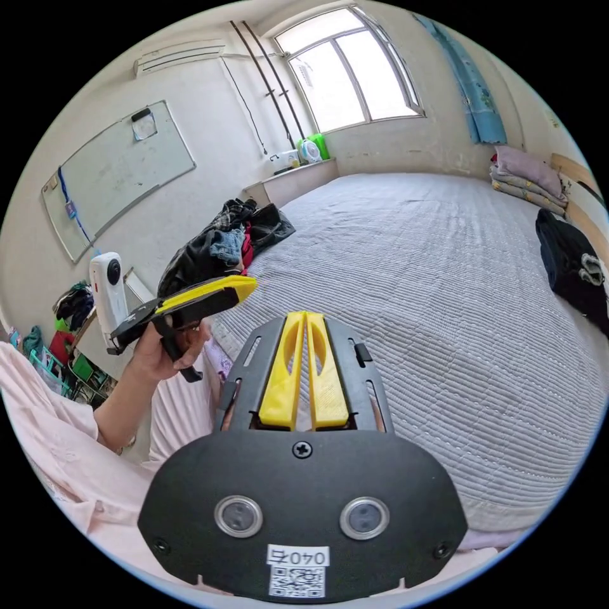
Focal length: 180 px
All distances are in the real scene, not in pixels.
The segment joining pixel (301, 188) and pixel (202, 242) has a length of 166.6 cm.
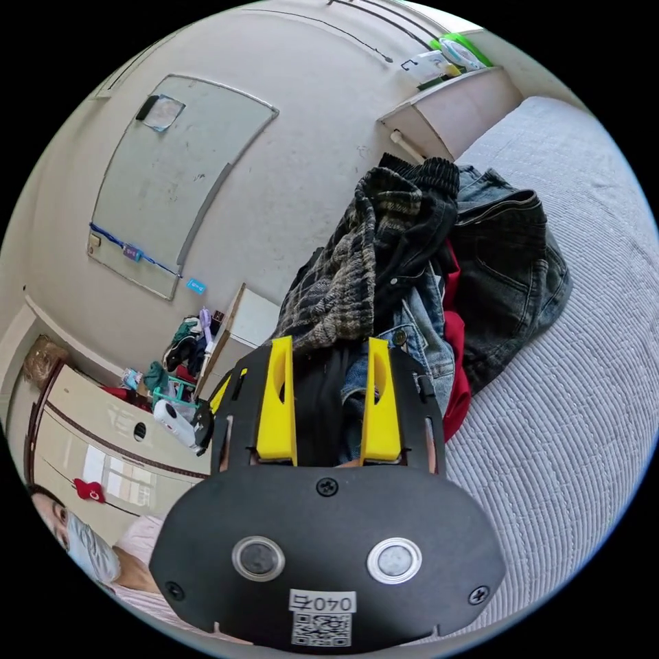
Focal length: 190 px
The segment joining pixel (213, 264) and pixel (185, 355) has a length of 61.0 cm.
